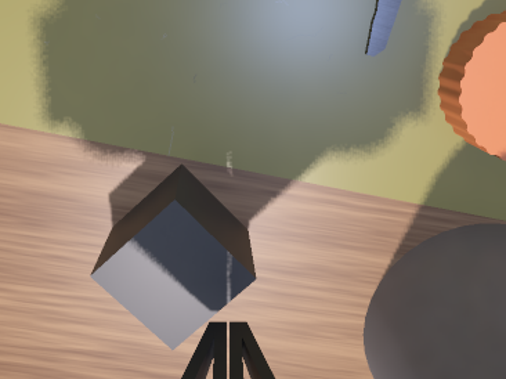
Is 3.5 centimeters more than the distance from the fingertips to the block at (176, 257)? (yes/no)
yes
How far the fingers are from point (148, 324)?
roughly 23 millimeters
